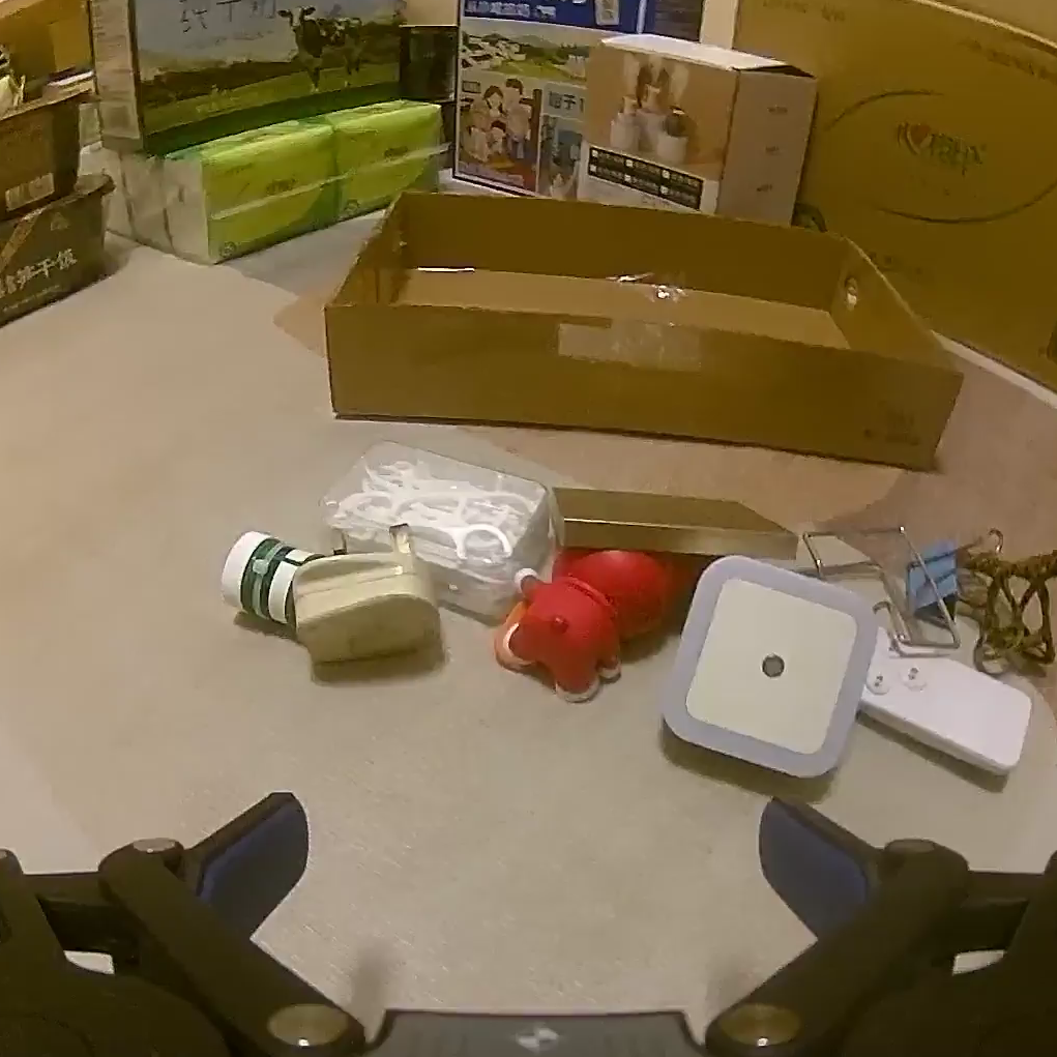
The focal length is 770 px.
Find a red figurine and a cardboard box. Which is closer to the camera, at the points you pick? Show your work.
Red figurine: pixel (605, 597), depth ~ 26.5 cm
Cardboard box: pixel (650, 354), depth ~ 34.9 cm
Depths: 26.5 < 34.9
Closer: red figurine
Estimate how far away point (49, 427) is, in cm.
37.3
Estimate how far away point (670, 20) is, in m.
0.492
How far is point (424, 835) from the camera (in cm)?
23.2
